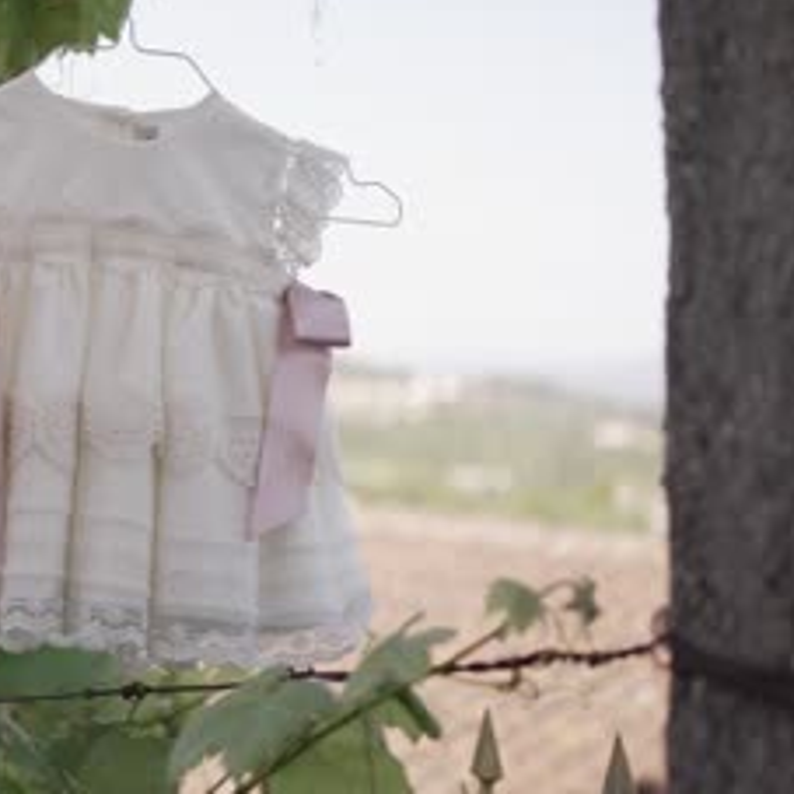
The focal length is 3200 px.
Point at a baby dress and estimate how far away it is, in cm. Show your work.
Pixel: (106, 393)
Endpoints: (92, 106), (127, 659)
Apparent span = √((127 - 92)² + (659 - 106)²) = 554 px
True span ≈ 39.5 cm
Depth = focal length × true span / apparent span = 3200 × 39.5 / 554 = 228.2 cm
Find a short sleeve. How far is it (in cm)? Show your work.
Pixel: (306, 201)
Endpoints: (292, 271), (316, 145)
Apparent span = √((316 - 292)² + (271 - 145)²) = 128 px
True span ≈ 9.5 cm
Depth = focal length × true span / apparent span = 3200 × 9.5 / 128 = 237.5 cm
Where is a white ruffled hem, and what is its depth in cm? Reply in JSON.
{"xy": [106, 627], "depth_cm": 226.4}
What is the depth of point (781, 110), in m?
1.752
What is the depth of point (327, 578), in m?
2.318
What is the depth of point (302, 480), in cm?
229.1
